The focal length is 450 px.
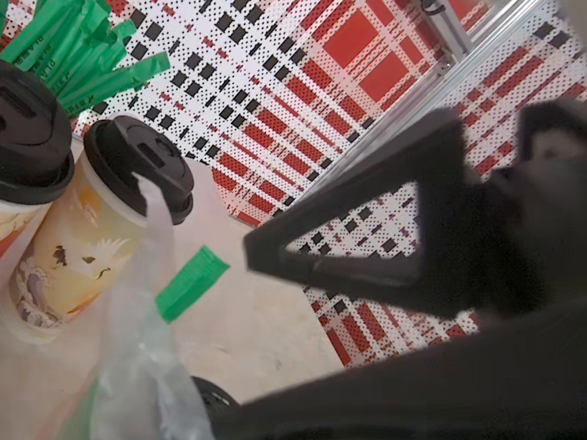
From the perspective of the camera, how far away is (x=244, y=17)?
0.67 m

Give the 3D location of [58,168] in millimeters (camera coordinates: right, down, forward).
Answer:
(-119, -25, 212)

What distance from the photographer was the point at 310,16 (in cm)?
72.4

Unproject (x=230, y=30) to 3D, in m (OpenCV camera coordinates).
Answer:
(-0.097, -0.259, 0.675)

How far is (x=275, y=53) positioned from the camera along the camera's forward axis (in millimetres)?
738

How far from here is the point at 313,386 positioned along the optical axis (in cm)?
9.4

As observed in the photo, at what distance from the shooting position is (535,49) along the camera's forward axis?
0.86 m

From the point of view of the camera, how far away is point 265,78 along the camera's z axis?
76.1 cm

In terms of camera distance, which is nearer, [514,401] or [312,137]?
[514,401]

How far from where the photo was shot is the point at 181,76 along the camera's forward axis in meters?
0.69

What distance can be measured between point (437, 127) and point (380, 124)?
809 mm

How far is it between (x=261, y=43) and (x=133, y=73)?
44.9cm

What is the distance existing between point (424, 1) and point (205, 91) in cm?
33.7

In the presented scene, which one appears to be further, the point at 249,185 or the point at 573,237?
the point at 249,185

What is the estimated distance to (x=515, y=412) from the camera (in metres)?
0.08

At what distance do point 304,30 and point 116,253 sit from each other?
0.54 metres

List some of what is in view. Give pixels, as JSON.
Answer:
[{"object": "transparent plastic bag", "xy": [142, 399]}]

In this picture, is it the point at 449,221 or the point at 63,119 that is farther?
the point at 63,119
